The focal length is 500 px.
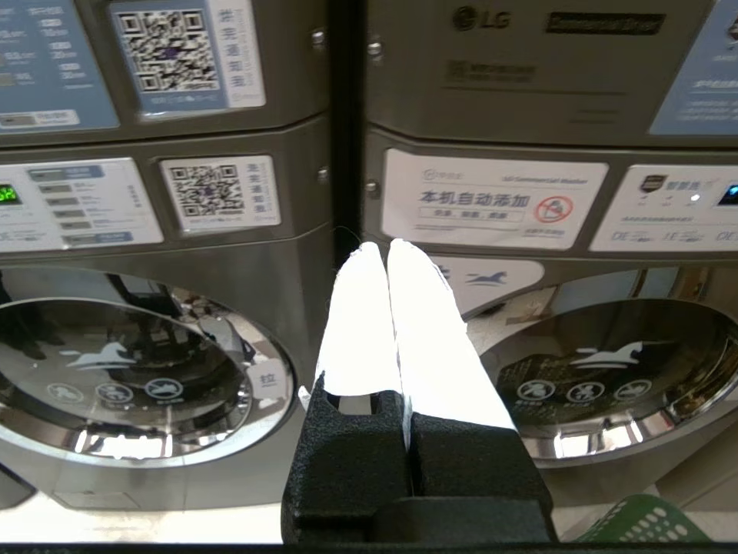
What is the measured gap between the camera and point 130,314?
60.6 centimetres

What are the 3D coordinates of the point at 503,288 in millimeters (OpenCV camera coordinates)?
(148, 13, 560)

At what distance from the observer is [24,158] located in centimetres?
41.2

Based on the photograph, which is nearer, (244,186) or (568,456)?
(244,186)

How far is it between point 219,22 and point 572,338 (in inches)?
21.58

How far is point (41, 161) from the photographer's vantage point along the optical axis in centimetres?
41.7

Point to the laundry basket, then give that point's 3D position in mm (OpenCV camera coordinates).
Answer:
(646,530), at (499, 457, 919)

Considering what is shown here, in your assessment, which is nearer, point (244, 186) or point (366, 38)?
point (366, 38)

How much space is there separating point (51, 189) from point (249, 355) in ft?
1.089

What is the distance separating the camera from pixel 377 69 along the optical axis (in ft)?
1.291

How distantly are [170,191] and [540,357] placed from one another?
0.512m

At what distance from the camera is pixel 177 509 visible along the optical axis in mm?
1118

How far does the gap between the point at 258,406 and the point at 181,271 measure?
0.320 meters

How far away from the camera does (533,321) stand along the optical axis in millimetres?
614

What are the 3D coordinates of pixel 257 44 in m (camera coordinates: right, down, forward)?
(-0.084, -0.174, 0.370)

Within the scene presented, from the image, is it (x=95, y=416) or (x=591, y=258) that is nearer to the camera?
(x=591, y=258)

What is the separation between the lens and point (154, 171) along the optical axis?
17.29 inches

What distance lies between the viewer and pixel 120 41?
1.160 ft
